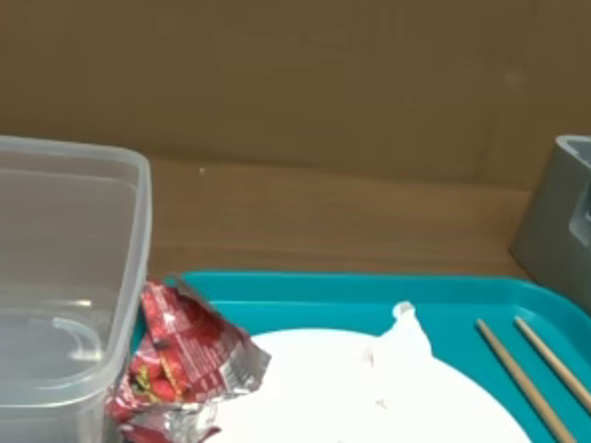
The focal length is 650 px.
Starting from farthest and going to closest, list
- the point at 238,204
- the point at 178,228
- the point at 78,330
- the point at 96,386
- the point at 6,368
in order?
the point at 238,204
the point at 178,228
the point at 78,330
the point at 6,368
the point at 96,386

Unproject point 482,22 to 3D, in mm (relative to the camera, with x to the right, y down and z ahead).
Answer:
(168, -178, 583)

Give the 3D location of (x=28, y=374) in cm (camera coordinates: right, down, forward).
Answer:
(-13.4, 7.8, 33.3)

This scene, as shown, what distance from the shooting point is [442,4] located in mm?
571

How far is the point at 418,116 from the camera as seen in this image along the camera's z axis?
618 mm

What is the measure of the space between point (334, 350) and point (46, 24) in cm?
37.2

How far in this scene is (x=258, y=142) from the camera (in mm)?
612

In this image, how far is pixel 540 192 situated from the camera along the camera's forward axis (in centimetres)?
50.7

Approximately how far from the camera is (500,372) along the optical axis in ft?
1.258

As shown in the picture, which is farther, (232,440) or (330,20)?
(330,20)

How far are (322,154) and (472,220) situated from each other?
0.154 metres

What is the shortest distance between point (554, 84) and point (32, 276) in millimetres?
497

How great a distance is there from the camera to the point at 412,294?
43.6 centimetres

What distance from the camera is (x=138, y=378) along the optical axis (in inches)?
11.57

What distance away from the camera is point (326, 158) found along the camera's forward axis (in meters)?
0.627

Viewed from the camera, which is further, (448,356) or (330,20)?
(330,20)

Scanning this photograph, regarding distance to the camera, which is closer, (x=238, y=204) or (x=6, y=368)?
(x=6, y=368)

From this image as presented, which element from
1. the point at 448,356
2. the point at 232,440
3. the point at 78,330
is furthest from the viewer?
the point at 448,356

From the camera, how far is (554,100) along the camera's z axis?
0.628 meters

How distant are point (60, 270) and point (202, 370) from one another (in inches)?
4.62

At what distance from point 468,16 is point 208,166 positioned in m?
0.268

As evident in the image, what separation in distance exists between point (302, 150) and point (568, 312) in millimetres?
291

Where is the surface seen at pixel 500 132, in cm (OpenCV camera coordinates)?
(20.4, -8.8, 63.7)
